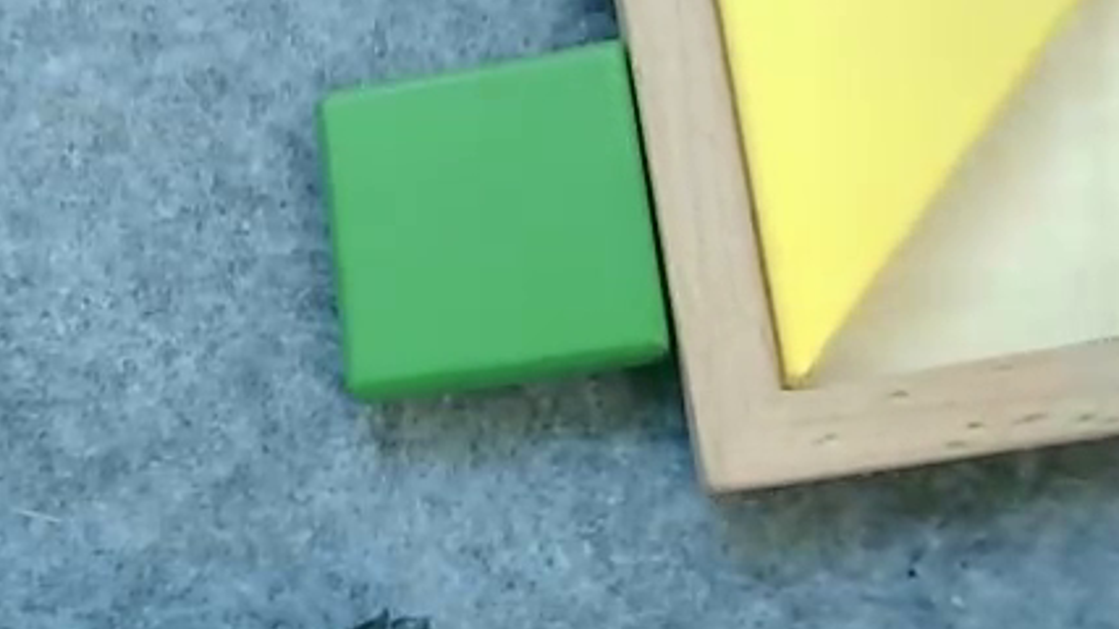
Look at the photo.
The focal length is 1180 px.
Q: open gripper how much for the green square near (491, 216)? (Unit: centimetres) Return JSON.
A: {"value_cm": 3.3}
